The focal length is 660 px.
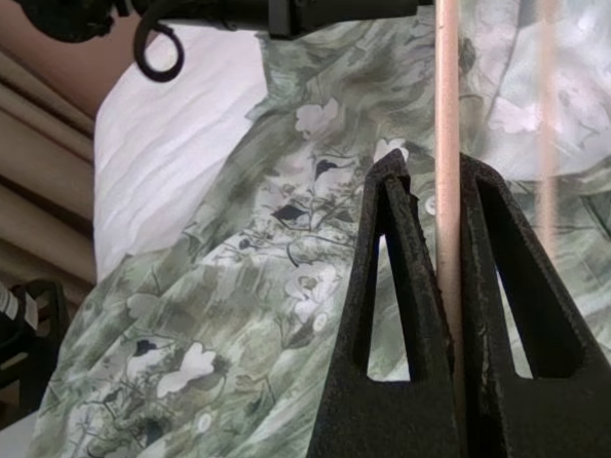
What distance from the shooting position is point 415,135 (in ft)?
1.43

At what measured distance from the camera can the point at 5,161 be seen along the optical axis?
1.53 metres

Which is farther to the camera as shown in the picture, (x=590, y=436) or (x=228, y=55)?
(x=228, y=55)

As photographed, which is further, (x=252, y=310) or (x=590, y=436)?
(x=252, y=310)

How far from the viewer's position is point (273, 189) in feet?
1.67

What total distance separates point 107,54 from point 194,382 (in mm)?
1279

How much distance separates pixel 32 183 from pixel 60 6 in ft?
3.98

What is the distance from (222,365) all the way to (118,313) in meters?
0.14

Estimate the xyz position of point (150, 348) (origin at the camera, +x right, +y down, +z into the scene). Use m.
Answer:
(-0.116, 0.090, 0.520)

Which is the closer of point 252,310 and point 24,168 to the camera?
point 252,310

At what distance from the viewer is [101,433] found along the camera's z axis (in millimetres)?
498

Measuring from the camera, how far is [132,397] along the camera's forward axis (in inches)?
19.78

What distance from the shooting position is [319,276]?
1.389ft

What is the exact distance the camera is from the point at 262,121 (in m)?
0.55

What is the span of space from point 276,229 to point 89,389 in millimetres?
220

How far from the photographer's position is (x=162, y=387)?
18.89 inches

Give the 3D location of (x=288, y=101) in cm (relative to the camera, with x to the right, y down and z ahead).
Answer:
(-1.4, -11.1, 56.9)
